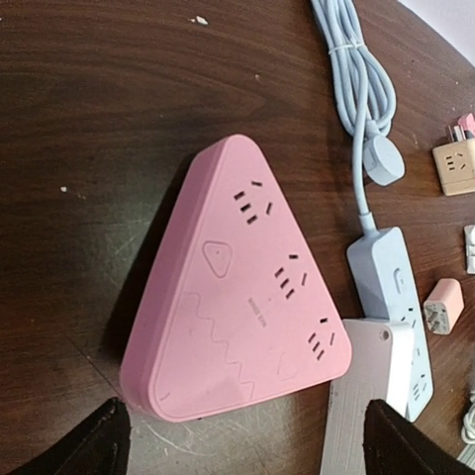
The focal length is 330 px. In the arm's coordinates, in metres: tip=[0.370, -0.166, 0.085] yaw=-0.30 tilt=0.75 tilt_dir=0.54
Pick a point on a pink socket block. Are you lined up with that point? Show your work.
Pink socket block: at (237, 327)
Where the gripper would land if it went straight down: (201, 390)
Gap right in the image ≈ 0.020 m
Gap up in the image ≈ 0.024 m
Image right, in the arm's axes = (cos(yaw), sin(yaw)) = (cos(-0.30), sin(-0.30)) = (0.955, -0.296)
Image up, in the arm's axes = (-sin(yaw), cos(yaw)) = (0.296, 0.955)
Move = gap right × image right + gap up × image up = 0.020 × (0.955, -0.296) + 0.024 × (0.296, 0.955) = (0.026, 0.017) m
Goal = tip + move = (0.370, -0.166) + (0.026, 0.017) = (0.396, -0.149) m
Length of the move = √(0.026² + 0.017²) = 0.031 m
Lined up (within 0.02 m)? 0.031 ≥ 0.02, so no
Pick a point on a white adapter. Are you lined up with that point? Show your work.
White adapter: at (378, 375)
Where the gripper would land if it went straight down: (201, 390)
Gap right in the image ≈ 0.126 m
Gap up in the image ≈ -0.018 m, after correcting for the viewing angle (in raw pixels, the point is above the landing spot)
Image right, in the arm's axes = (cos(yaw), sin(yaw)) = (cos(-0.30), sin(-0.30)) = (0.955, -0.296)
Image up, in the arm's axes = (-sin(yaw), cos(yaw)) = (0.296, 0.955)
Move = gap right × image right + gap up × image up = 0.126 × (0.955, -0.296) + (-0.018) × (0.296, 0.955) = (0.115, -0.054) m
Goal = tip + move = (0.370, -0.166) + (0.115, -0.054) = (0.485, -0.220) m
Length of the move = √(0.115² + (-0.054)²) = 0.127 m
Lined up (within 0.02 m)? 0.127 ≥ 0.02, so no
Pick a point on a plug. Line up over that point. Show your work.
Plug: at (464, 165)
Where the gripper would land if it went straight down: (201, 390)
Gap right in the image ≈ 0.306 m
Gap up in the image ≈ 0.166 m
Image right, in the arm's axes = (cos(yaw), sin(yaw)) = (cos(-0.30), sin(-0.30)) = (0.955, -0.296)
Image up, in the arm's axes = (-sin(yaw), cos(yaw)) = (0.296, 0.955)
Move = gap right × image right + gap up × image up = 0.306 × (0.955, -0.296) + 0.166 × (0.296, 0.955) = (0.341, 0.068) m
Goal = tip + move = (0.370, -0.166) + (0.341, 0.068) = (0.711, -0.098) m
Length of the move = √(0.341² + 0.068²) = 0.348 m
Lined up already (within 0.02 m)? 0.348 ≥ 0.02, so no
